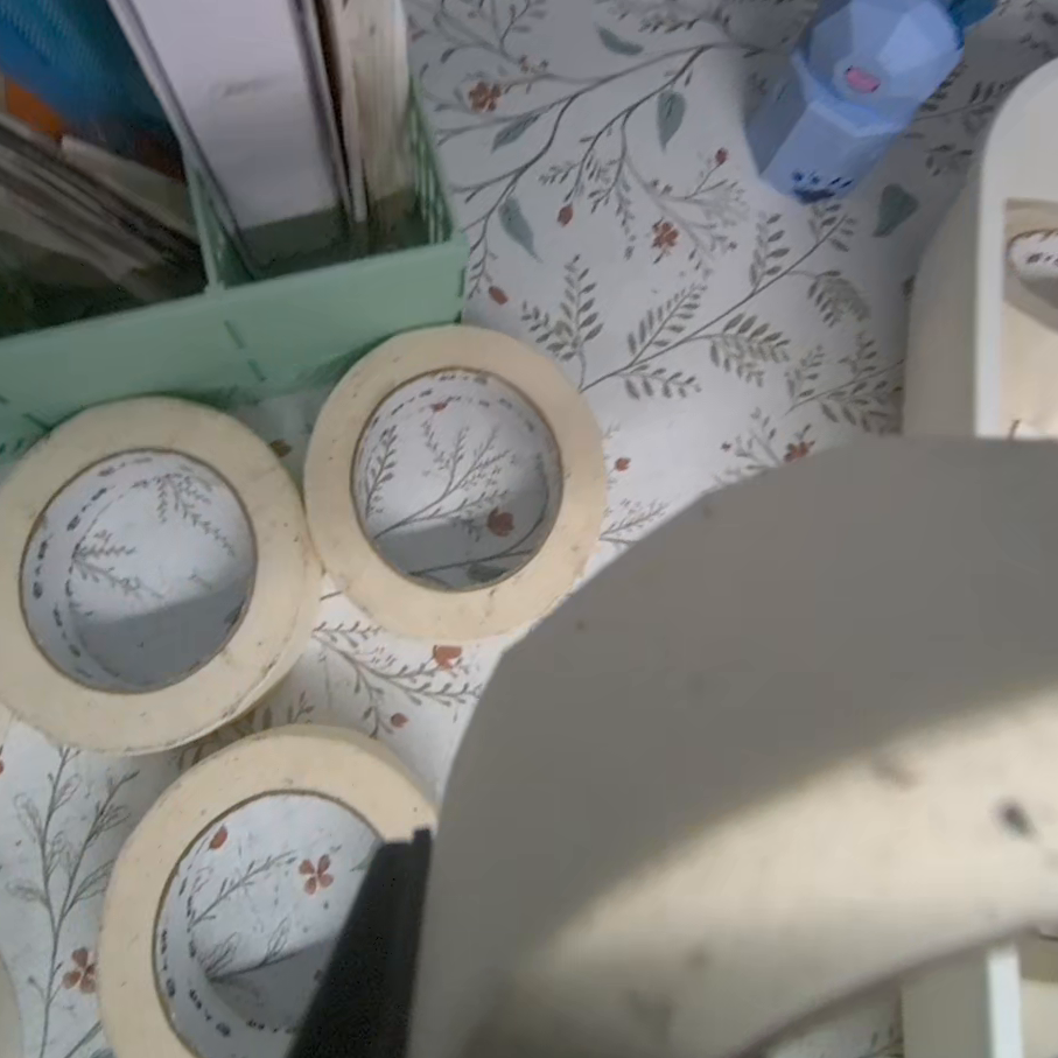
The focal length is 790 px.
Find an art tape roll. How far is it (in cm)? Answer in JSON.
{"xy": [459, 484], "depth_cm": 32.9}
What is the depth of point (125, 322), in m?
0.24
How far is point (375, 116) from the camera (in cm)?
26.8
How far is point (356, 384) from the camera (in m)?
0.30
